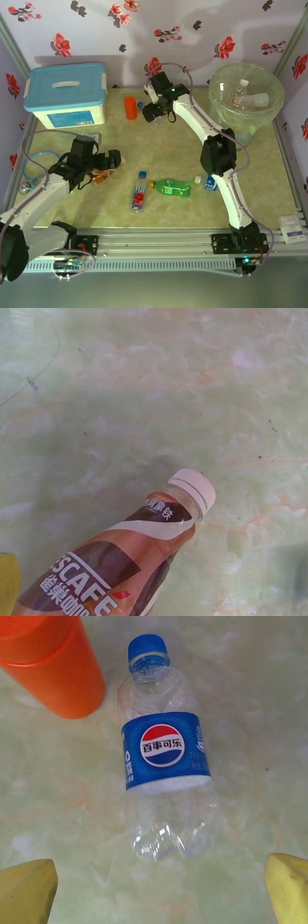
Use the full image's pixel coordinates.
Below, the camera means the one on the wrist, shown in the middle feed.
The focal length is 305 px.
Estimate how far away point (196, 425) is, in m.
0.238
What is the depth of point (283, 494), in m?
0.243
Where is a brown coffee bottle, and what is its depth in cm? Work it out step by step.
Pixel: (120, 580)
Edges: (86, 541), (151, 609)
Apparent span = sqrt((151 - 86)^2 + (609 - 541)^2) = 94 px
Actual span: about 4.7 cm
Depth = focal length * actual span / apparent span = 305 * 4.7 / 94 = 15.2 cm
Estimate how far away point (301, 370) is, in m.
0.284
